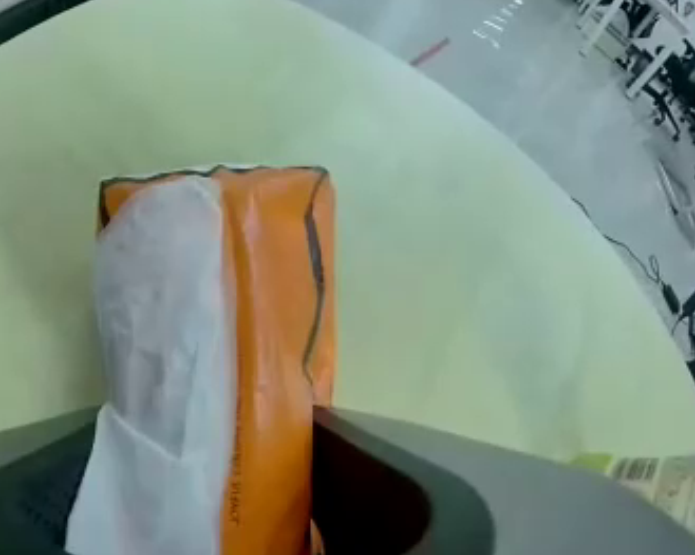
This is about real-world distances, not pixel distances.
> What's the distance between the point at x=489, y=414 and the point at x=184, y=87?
approx. 312 mm
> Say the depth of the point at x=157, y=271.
approx. 75 mm
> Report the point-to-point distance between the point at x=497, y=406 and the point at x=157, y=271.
approx. 209 mm
